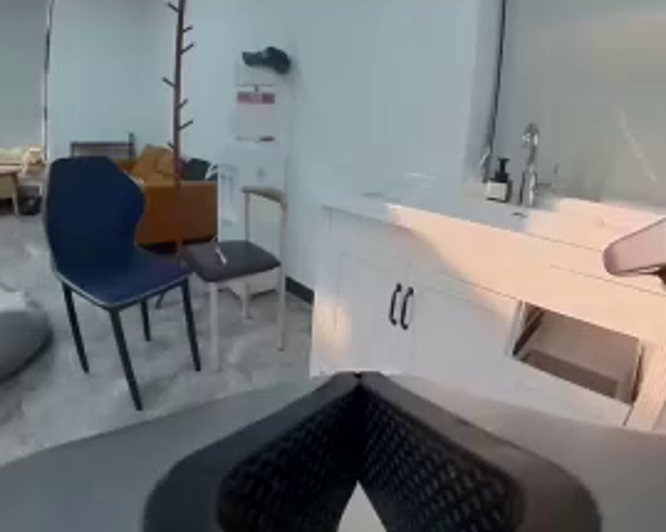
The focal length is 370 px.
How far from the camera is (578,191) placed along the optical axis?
1.152 m

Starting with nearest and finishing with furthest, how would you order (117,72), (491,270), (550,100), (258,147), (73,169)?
(491,270) < (550,100) < (73,169) < (258,147) < (117,72)

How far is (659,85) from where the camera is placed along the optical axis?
85.4 centimetres

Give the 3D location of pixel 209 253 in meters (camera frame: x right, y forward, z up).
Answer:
(-0.538, 1.600, 0.044)

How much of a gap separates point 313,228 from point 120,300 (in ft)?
3.556

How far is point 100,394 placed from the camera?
1.334 m

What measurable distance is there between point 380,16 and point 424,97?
18.12 inches

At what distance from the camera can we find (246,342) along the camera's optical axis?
5.911ft

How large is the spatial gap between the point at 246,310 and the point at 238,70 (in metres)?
1.291

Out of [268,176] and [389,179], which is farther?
[268,176]

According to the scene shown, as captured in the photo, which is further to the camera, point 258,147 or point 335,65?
point 258,147

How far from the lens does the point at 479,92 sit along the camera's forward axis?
1.220 meters

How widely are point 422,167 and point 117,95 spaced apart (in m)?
4.169

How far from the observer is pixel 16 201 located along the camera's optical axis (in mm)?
3272

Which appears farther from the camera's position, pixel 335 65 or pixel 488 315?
pixel 335 65

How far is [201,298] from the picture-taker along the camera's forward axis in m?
2.171

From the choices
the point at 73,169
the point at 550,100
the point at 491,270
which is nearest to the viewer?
the point at 491,270

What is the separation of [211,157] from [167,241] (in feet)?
2.530

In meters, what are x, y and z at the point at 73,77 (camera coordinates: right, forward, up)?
(-3.050, 3.466, 2.023)

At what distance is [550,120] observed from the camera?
3.768 ft

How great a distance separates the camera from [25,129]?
3.394 metres

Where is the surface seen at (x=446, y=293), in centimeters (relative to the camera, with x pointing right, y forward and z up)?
(28.3, 92.2, -7.3)

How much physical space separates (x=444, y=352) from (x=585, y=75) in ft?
3.420
